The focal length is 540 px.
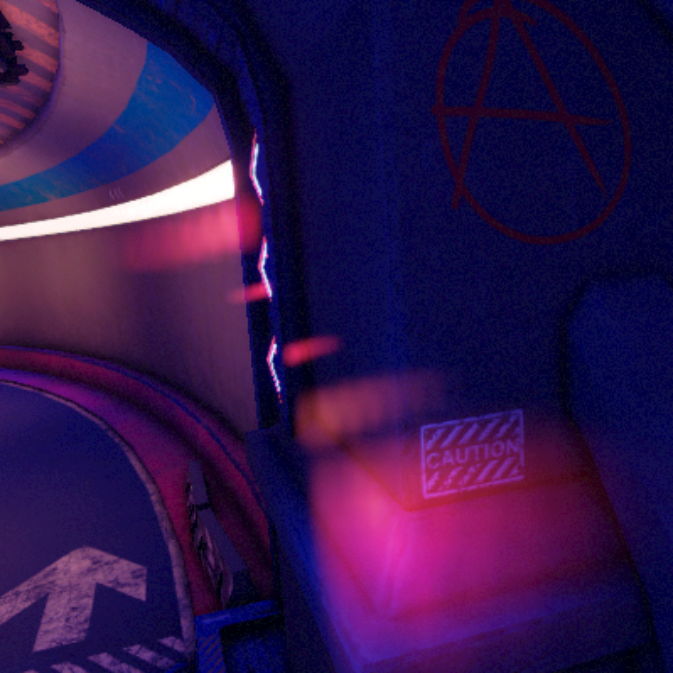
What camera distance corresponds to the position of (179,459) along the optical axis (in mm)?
16611

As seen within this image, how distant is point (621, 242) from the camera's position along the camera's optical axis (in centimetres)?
456

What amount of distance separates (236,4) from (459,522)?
556 cm

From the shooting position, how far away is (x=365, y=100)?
3967 millimetres

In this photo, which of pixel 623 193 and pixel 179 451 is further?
pixel 179 451

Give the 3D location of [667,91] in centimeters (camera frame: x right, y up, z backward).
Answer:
(254, 191, -446)

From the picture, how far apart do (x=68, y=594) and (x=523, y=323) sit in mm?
10794

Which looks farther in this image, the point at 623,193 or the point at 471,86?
the point at 623,193

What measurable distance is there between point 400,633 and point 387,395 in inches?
64.6

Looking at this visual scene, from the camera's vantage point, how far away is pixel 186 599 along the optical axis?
10.5m

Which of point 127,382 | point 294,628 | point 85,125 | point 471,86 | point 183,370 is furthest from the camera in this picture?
point 127,382

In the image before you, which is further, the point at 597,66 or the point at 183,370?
the point at 183,370

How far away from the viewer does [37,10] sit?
996 centimetres

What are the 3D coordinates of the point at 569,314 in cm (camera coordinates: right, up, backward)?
(181, 18, -452)

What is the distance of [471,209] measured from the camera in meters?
4.08

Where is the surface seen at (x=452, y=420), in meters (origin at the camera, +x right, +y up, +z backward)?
(0.87, -0.65, -4.34)

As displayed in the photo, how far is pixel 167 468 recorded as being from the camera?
52.6 ft

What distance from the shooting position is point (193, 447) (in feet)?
56.8

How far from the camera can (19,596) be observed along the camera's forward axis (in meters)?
10.6

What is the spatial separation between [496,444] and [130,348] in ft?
69.9

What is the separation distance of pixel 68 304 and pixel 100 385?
5.25m

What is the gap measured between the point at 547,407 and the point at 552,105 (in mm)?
2329

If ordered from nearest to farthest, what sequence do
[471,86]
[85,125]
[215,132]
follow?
[471,86] < [215,132] < [85,125]
